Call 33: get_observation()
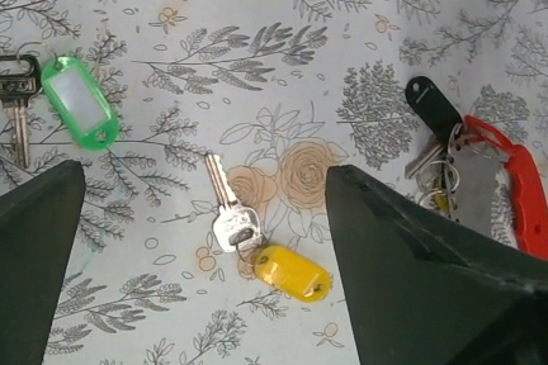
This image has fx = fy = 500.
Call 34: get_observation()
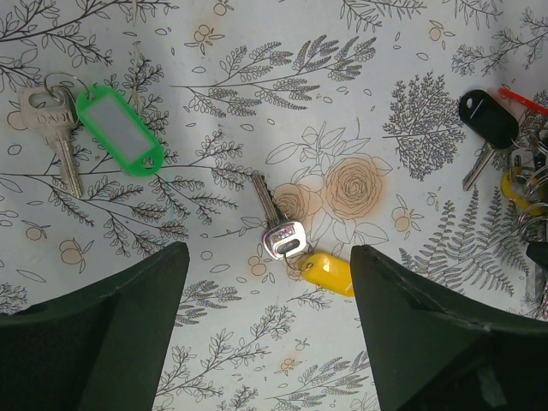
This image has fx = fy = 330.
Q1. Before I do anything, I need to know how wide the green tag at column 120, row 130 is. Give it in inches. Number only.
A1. 0.9

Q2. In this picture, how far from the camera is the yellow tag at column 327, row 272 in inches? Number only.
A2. 8.0

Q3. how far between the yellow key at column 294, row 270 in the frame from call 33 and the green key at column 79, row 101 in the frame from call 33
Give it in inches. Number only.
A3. 5.7

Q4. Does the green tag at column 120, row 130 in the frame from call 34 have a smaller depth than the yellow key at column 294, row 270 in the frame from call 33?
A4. yes

